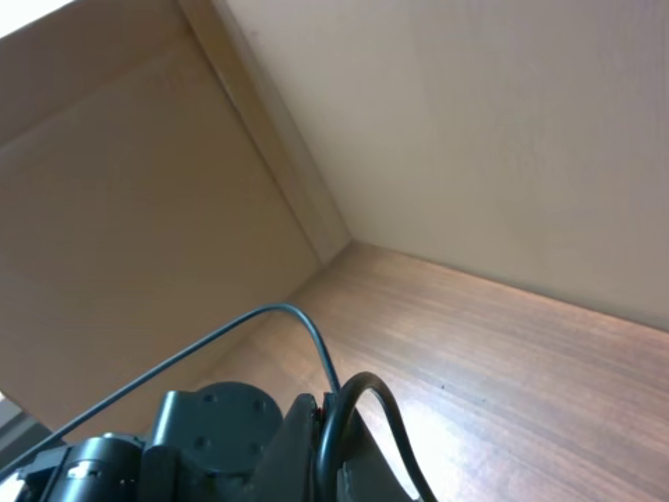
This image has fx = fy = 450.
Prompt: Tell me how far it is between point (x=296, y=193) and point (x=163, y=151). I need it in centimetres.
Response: 31.9 cm

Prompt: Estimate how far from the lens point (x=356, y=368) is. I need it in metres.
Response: 0.856 m

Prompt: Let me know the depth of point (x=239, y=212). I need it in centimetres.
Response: 101.9 cm

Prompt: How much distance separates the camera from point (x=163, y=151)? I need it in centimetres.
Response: 90.2 cm

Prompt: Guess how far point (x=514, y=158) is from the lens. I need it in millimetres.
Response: 654 mm

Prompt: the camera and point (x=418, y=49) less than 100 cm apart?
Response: yes

